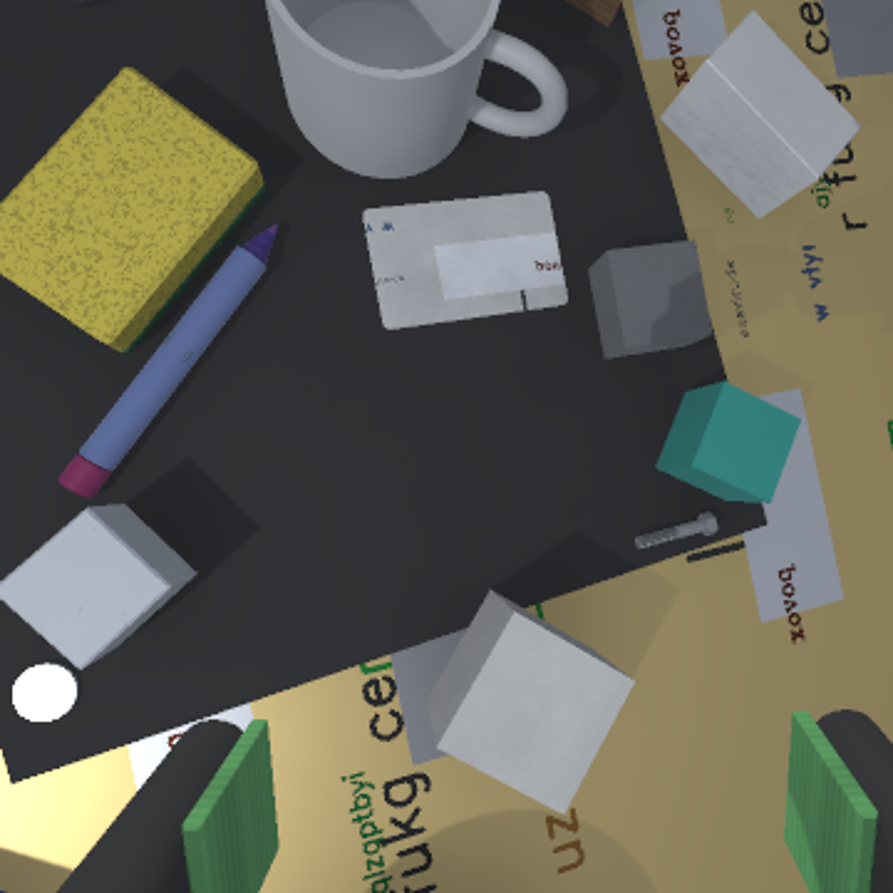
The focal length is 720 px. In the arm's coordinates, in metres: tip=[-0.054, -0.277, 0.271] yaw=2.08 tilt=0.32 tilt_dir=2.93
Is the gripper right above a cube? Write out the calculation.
Cube: pixel (527, 703)
Going straight down, the gripper lands at: (422, 574)
Error right in the image: about 0.035 m
Error up in the image: about -0.042 m
Image right, in the arm's axes = (cos(yaw), sin(yaw)) = (cos(2.08), sin(2.08)) = (-0.487, 0.873)
Image up, in the arm's axes = (-sin(yaw), cos(yaw)) = (-0.873, -0.487)
Move = error right * image right + error up * image up = 0.035 * (-0.487, 0.873) + (-0.042) * (-0.873, -0.487) = (0.020, 0.051) m
Goal = tip + move = (-0.054, -0.277) + (0.020, 0.051) = (-0.034, -0.226) m
Distance to move = sqrt(0.020^2 + 0.051^2) = 0.055 m
Lined up (within 0.02 m)? 0.055 >= 0.02, so no
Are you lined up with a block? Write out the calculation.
Block: pixel (95, 581)
Going straight down, the gripper lands at: (422, 574)
Error right in the image: about -0.115 m
Error up in the image: about 0.007 m
Image right, in the arm's axes = (cos(yaw), sin(yaw)) = (cos(2.08), sin(2.08)) = (-0.487, 0.873)
Image up, in the arm's axes = (-sin(yaw), cos(yaw)) = (-0.873, -0.487)
Move = error right * image right + error up * image up = -0.115 * (-0.487, 0.873) + 0.007 * (-0.873, -0.487) = (0.050, -0.104) m
Goal = tip + move = (-0.054, -0.277) + (0.050, -0.104) = (-0.004, -0.381) m
Distance to move = sqrt(0.050^2 + (-0.104)^2) = 0.115 m
Lined up (within 0.02 m)? 0.115 >= 0.02, so no
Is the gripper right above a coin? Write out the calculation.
Coin: pixel (45, 693)
Going straight down, the gripper lands at: (422, 574)
Error right in the image: about -0.145 m
Error up in the image: about -0.040 m
Image right, in the arm's axes = (cos(yaw), sin(yaw)) = (cos(2.08), sin(2.08)) = (-0.487, 0.873)
Image up, in the arm's axes = (-sin(yaw), cos(yaw)) = (-0.873, -0.487)
Move = error right * image right + error up * image up = -0.145 * (-0.487, 0.873) + (-0.040) * (-0.873, -0.487) = (0.106, -0.107) m
Goal = tip + move = (-0.054, -0.277) + (0.106, -0.107) = (0.052, -0.384) m
Distance to move = sqrt(0.106^2 + (-0.107)^2) = 0.151 m
Lined up (within 0.02 m)? 0.151 >= 0.02, so no
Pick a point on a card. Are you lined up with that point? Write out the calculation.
Card: pixel (465, 259)
Going straight down, the gripper lands at: (422, 574)
Error right in the image: about 0.019 m
Error up in the image: about 0.141 m
Image right, in the arm's axes = (cos(yaw), sin(yaw)) = (cos(2.08), sin(2.08)) = (-0.487, 0.873)
Image up, in the arm's axes = (-sin(yaw), cos(yaw)) = (-0.873, -0.487)
Move = error right * image right + error up * image up = 0.019 * (-0.487, 0.873) + 0.141 * (-0.873, -0.487) = (-0.132, -0.052) m
Goal = tip + move = (-0.054, -0.277) + (-0.132, -0.052) = (-0.186, -0.329) m
Distance to move = sqrt((-0.132)^2 + (-0.052)^2) = 0.142 m
Lined up (within 0.02 m)? 0.142 >= 0.02, so no
